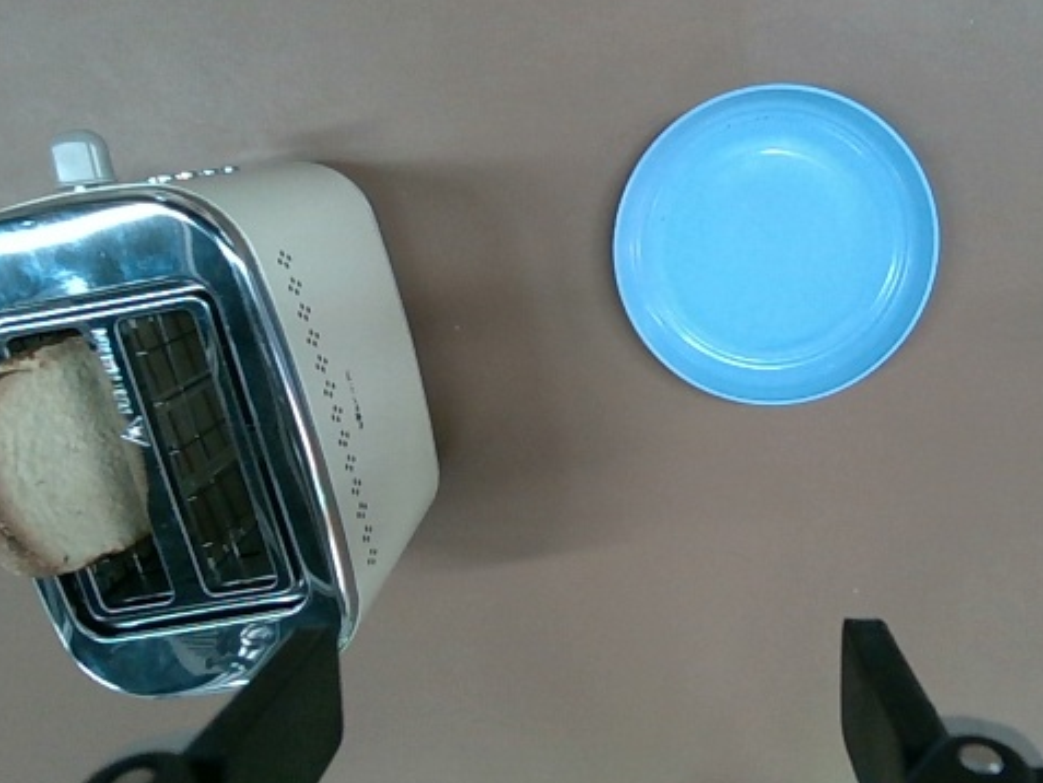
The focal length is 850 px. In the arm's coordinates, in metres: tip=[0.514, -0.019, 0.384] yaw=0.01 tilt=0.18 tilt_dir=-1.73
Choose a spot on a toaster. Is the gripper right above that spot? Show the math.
Toaster: at (348, 377)
Going straight down, the gripper lands at: (650, 258)
Gap right in the picture ≈ -0.154 m
Gap up in the picture ≈ -0.038 m
Picture right, in the arm's axes = (cos(yaw), sin(yaw)) = (cos(0.01), sin(0.01)) = (1.000, 0.010)
Picture up, in the arm's axes = (-sin(yaw), cos(yaw)) = (-0.010, 1.000)
Move = gap right × picture right + gap up × picture up = -0.154 × (1.000, 0.010) + (-0.038) × (-0.010, 1.000) = (-0.154, -0.040) m
New position = tip + move = (0.514, -0.019) + (-0.154, -0.040) = (0.360, -0.059) m
Length of the move = √((-0.154)² + (-0.040)²) = 0.159 m
Lined up (within 0.02 m)? 0.159 ≥ 0.02, so no
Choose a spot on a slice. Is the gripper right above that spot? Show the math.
Slice: at (40, 464)
Going straight down, the gripper lands at: (650, 258)
Gap right in the picture ≈ -0.260 m
Gap up in the picture ≈ -0.048 m
Picture right, in the arm's axes = (cos(yaw), sin(yaw)) = (cos(0.01), sin(0.01)) = (1.000, 0.010)
Picture up, in the arm's axes = (-sin(yaw), cos(yaw)) = (-0.010, 1.000)
Move = gap right × picture right + gap up × picture up = -0.260 × (1.000, 0.010) + (-0.048) × (-0.010, 1.000) = (-0.260, -0.051) m
New position = tip + move = (0.514, -0.019) + (-0.260, -0.051) = (0.254, -0.070) m
Length of the move = √((-0.260)² + (-0.051)²) = 0.265 m
Lined up (within 0.02 m)? 0.265 ≥ 0.02, so no
